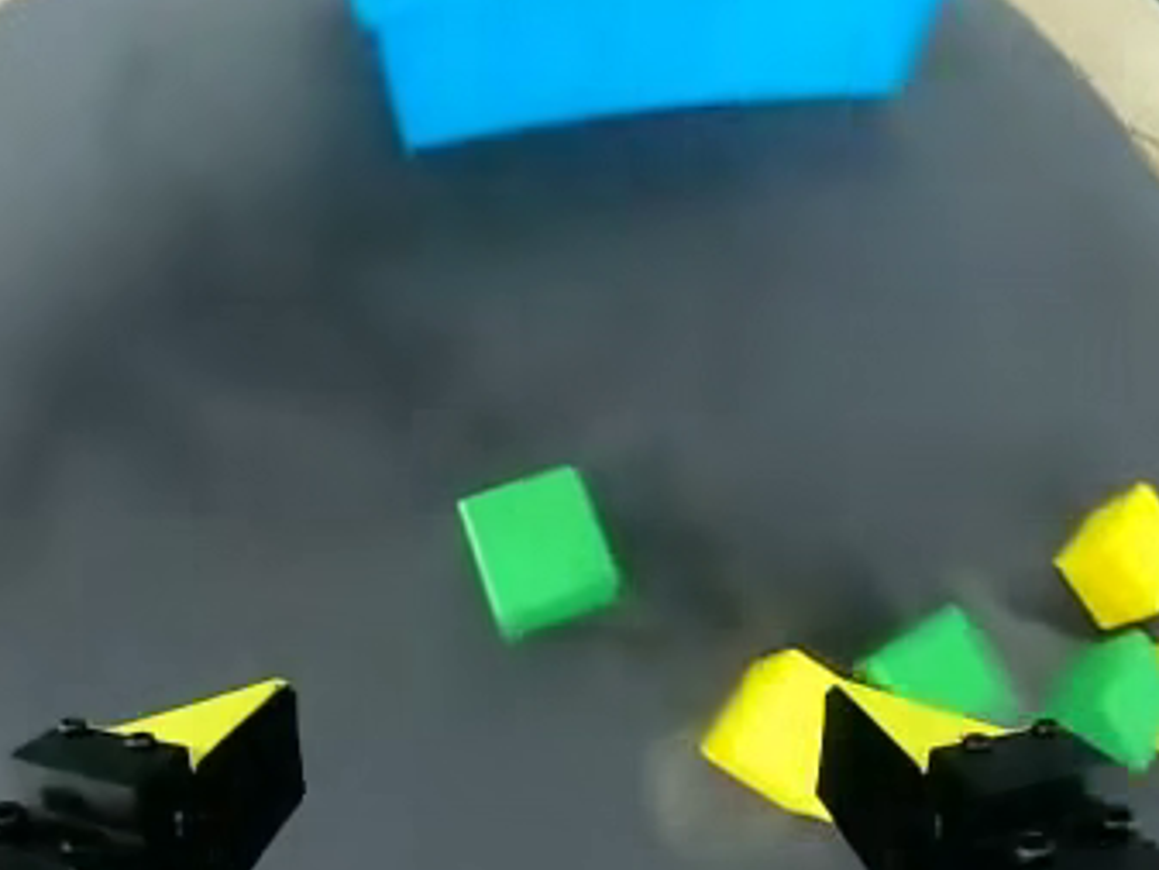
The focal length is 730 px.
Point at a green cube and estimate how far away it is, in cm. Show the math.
Location: (534, 555)
Endpoints: (517, 479), (564, 623)
Span in pixels = √((564 - 517)² + (623 - 479)²) = 151 px
True span ≈ 3.6 cm
Depth = focal length · true span / span in pixels = 730 · 3.6 / 151 = 17.4 cm
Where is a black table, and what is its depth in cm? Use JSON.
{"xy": [225, 331], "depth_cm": 21.8}
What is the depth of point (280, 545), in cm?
19.2
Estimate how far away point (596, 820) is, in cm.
16.6
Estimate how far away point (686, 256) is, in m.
0.234
